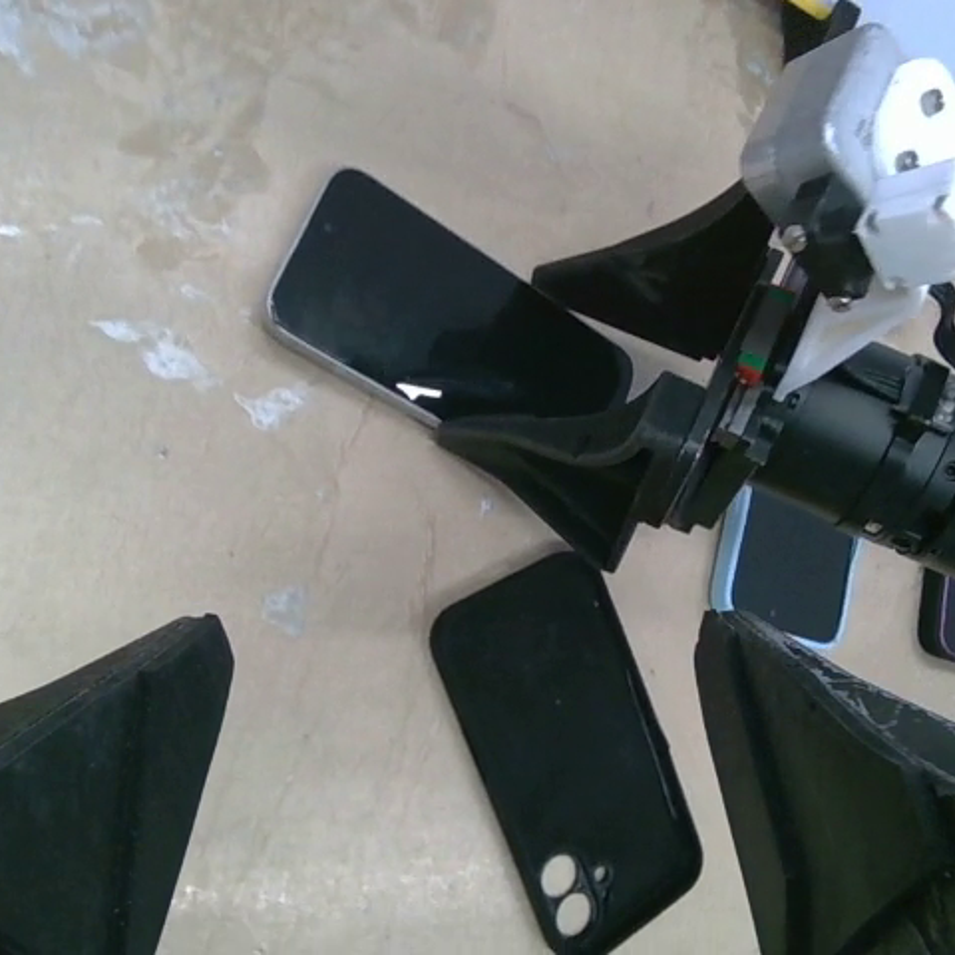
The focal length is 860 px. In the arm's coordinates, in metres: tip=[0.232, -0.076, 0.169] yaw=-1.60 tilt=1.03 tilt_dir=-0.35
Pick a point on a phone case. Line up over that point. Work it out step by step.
Phone case: at (788, 570)
Going straight down, the gripper lands at: (264, 607)
Error right in the picture ≈ 0.231 m
Error up in the picture ≈ 0.016 m
Picture right, in the arm's axes = (cos(yaw), sin(yaw)) = (cos(-1.60), sin(-1.60)) = (-0.029, -1.000)
Picture up, in the arm's axes = (-sin(yaw), cos(yaw)) = (1.000, -0.029)
Move = error right × picture right + error up × picture up = 0.231 × (-0.029, -1.000) + 0.016 × (1.000, -0.029) = (0.009, -0.231) m
Target = tip + move = (0.232, -0.076) + (0.009, -0.231) = (0.241, -0.307) m
Distance to move = √(0.009² + (-0.231)²) = 0.231 m
Lined up before moving (within 0.02 m)? 0.231 ≥ 0.02, so no
